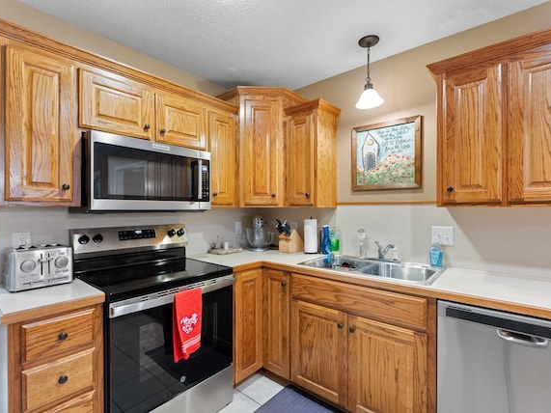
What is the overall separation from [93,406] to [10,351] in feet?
1.51

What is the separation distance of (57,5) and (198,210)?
146cm

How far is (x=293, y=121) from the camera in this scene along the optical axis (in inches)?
97.4

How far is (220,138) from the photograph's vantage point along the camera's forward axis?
2.35 m

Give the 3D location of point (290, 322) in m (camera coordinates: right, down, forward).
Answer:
(0.11, 0.84, 2.08)

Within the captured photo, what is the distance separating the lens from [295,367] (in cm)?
205

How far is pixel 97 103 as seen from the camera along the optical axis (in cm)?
167

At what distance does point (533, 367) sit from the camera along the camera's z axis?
125 cm

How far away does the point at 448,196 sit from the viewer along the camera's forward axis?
1688mm

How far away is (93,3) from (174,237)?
5.11ft

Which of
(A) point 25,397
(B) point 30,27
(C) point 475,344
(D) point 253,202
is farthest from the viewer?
(D) point 253,202

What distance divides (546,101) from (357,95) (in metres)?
1.27

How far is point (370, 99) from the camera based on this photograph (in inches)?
78.1

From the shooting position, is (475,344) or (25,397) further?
(475,344)

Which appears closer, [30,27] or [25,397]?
[25,397]

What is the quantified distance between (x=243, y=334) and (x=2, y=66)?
204cm

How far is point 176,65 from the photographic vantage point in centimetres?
237

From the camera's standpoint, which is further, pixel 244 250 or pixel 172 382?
pixel 244 250

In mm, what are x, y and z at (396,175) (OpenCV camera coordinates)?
(923, -240, 2232)

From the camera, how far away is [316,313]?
1.93 metres

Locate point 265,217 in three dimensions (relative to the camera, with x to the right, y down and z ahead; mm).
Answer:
(-105, 119, 3065)

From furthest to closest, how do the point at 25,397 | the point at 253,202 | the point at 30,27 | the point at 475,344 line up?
1. the point at 253,202
2. the point at 30,27
3. the point at 475,344
4. the point at 25,397

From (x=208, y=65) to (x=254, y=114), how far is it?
534mm
